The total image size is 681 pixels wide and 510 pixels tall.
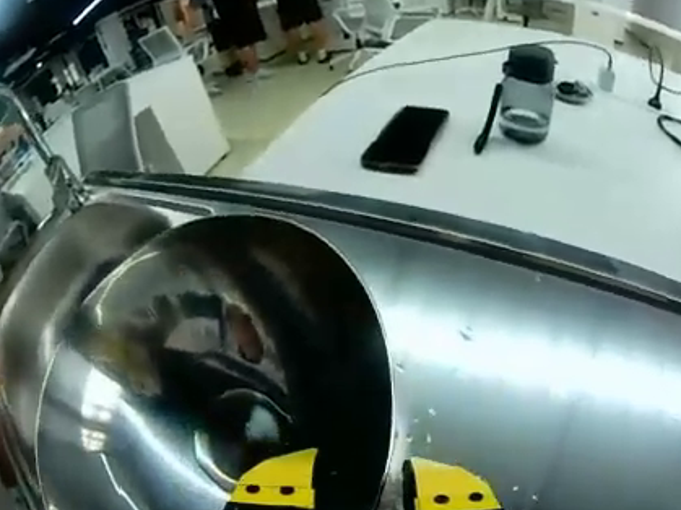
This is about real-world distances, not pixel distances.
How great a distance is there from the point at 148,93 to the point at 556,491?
6.581ft

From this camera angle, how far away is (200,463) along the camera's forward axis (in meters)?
0.156

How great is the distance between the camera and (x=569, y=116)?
0.435 metres

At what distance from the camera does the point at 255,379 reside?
170 millimetres

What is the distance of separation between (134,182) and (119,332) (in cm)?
38.5

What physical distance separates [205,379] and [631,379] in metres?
0.261

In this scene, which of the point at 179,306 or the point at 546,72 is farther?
the point at 546,72

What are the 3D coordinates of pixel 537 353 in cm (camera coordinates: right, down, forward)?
(12.0, 5.8, 17.9)

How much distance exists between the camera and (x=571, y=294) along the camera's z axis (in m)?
0.198

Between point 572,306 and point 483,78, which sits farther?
point 483,78

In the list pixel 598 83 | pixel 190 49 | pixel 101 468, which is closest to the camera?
pixel 101 468

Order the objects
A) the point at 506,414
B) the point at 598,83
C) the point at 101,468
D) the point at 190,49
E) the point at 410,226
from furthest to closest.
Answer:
the point at 190,49 > the point at 598,83 > the point at 410,226 > the point at 506,414 > the point at 101,468

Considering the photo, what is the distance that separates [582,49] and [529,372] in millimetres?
1037

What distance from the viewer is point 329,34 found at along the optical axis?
9.305ft

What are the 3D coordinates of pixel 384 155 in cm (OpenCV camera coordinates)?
(5.2, -12.4, 41.0)

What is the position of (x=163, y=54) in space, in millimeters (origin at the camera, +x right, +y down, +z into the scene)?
(-1713, -1942, 2553)

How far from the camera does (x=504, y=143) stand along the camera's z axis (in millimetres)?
400

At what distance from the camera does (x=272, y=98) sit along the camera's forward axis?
2.636 metres

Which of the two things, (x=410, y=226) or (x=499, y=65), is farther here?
(x=499, y=65)

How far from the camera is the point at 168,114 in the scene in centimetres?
161.3

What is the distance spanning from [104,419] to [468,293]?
239mm

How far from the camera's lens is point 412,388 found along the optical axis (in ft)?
0.611

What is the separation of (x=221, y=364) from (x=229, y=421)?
35 millimetres
